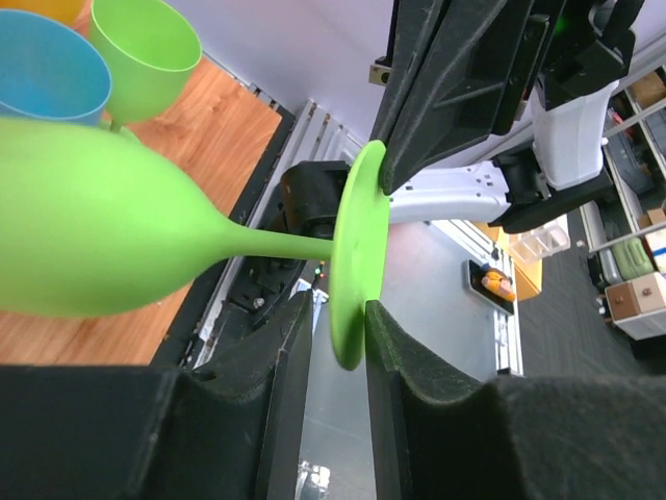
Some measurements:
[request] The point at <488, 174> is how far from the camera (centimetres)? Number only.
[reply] 47.4
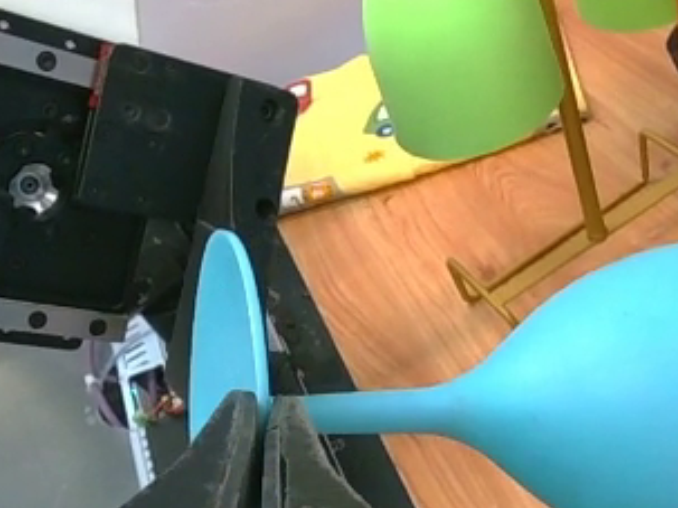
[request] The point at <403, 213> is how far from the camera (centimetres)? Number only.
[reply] 67.9
